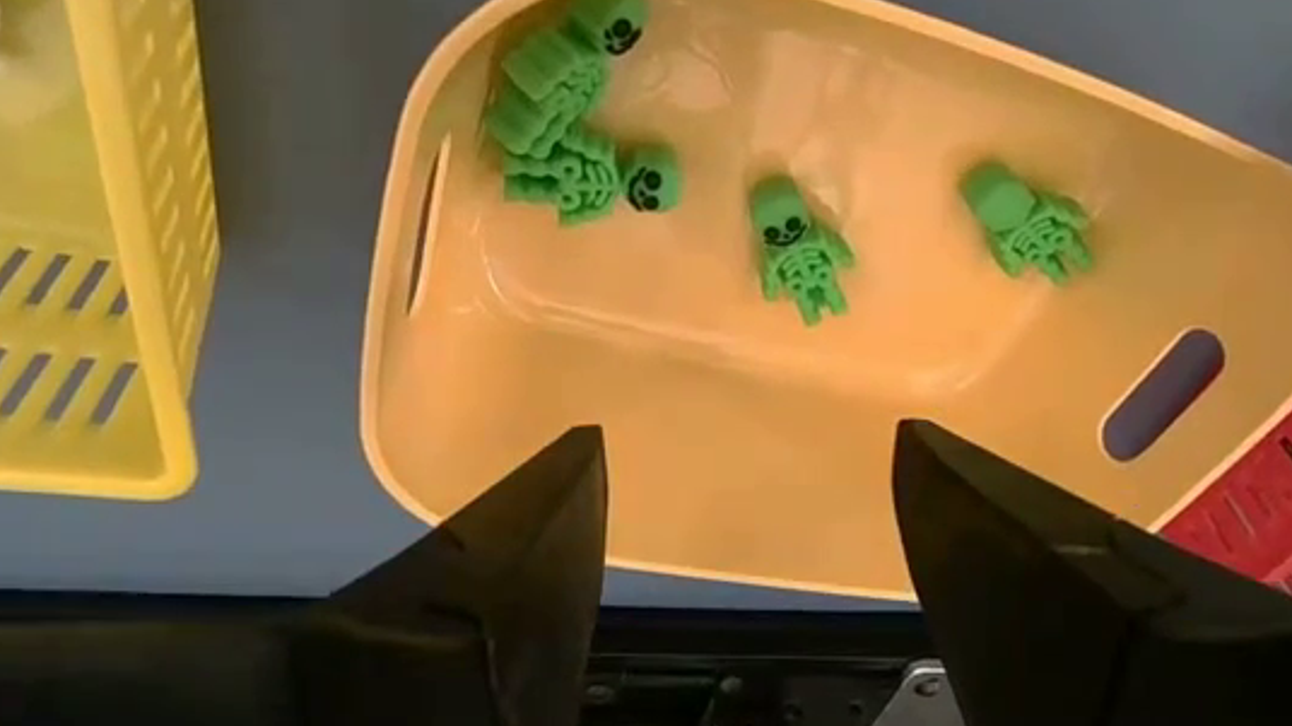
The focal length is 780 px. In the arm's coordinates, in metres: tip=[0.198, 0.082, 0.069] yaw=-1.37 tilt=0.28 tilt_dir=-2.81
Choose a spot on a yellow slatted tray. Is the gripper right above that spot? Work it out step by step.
Yellow slatted tray: pixel (51, 268)
Where the gripper would land: (712, 222)
Error right in the image ≈ -0.132 m
Error up in the image ≈ -0.001 m
Image right, in the arm's axes = (cos(yaw), sin(yaw)) = (cos(-1.37), sin(-1.37)) = (0.199, -0.980)
Image up, in the arm's axes = (-sin(yaw), cos(yaw)) = (0.980, 0.199)
Move = error right · image right + error up · image up = -0.132 · (0.199, -0.980) + (-0.001) · (0.980, 0.199) = (-0.027, 0.129) m
New position = tip + move = (0.198, 0.082) + (-0.027, 0.129) = (0.171, 0.211) m
Distance to move = √((-0.027)² + 0.129²) = 0.132 m
Lined up (within 0.02 m)? 0.132 ≥ 0.02, so no
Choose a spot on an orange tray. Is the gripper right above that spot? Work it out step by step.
Orange tray: pixel (627, 428)
Where the gripper would land: (712, 222)
Error right in the image ≈ -0.019 m
Error up in the image ≈ -0.036 m
Image right, in the arm's axes = (cos(yaw), sin(yaw)) = (cos(-1.37), sin(-1.37)) = (0.199, -0.980)
Image up, in the arm's axes = (-sin(yaw), cos(yaw)) = (0.980, 0.199)
Move = error right · image right + error up · image up = -0.019 · (0.199, -0.980) + (-0.036) · (0.980, 0.199) = (-0.039, 0.011) m
New position = tip + move = (0.198, 0.082) + (-0.039, 0.011) = (0.159, 0.093) m
Distance to move = √((-0.039)² + 0.011²) = 0.041 m
Lined up (within 0.02 m)? 0.041 ≥ 0.02, so no
